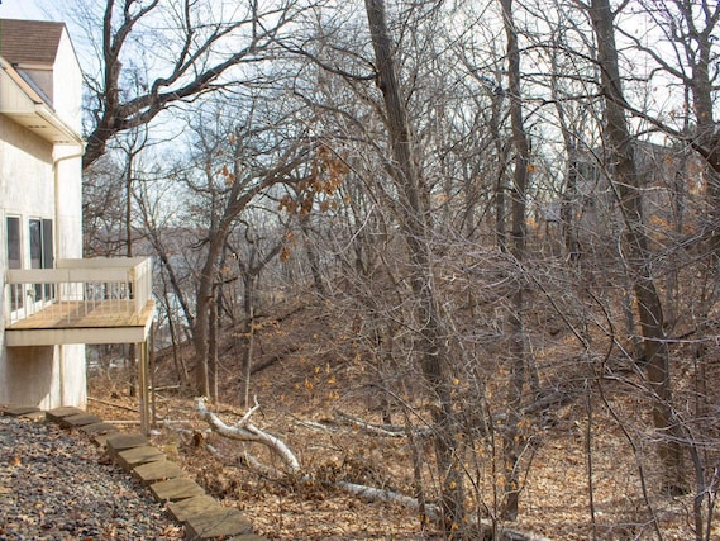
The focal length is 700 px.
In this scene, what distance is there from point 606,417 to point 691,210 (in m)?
2.83

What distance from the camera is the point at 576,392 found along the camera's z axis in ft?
20.2

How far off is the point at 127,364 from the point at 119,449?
72.6 ft

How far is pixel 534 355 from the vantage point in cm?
686

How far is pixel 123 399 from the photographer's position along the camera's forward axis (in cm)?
1840

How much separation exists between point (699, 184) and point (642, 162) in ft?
5.30

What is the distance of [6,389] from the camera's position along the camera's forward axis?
1034 centimetres

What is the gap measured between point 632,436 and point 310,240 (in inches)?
178

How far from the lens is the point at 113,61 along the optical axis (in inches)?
730

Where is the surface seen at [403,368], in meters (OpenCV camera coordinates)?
(0.44, 1.00, 7.21)

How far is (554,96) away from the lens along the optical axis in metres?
6.33

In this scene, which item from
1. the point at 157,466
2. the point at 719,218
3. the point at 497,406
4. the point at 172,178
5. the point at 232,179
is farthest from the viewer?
the point at 172,178

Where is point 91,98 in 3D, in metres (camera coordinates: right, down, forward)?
(-7.75, -4.97, 20.29)

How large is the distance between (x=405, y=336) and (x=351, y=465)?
2831mm

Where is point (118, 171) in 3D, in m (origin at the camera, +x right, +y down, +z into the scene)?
(-9.99, -4.08, 29.01)

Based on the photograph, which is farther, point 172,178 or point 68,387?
point 172,178

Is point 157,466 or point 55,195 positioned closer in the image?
point 157,466

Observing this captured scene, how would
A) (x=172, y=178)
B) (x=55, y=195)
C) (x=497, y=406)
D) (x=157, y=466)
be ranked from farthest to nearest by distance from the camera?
1. (x=172, y=178)
2. (x=55, y=195)
3. (x=497, y=406)
4. (x=157, y=466)

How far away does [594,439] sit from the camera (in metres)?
8.55

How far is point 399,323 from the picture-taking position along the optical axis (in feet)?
23.1

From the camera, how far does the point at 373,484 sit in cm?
886

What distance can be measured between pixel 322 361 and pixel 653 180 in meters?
14.3
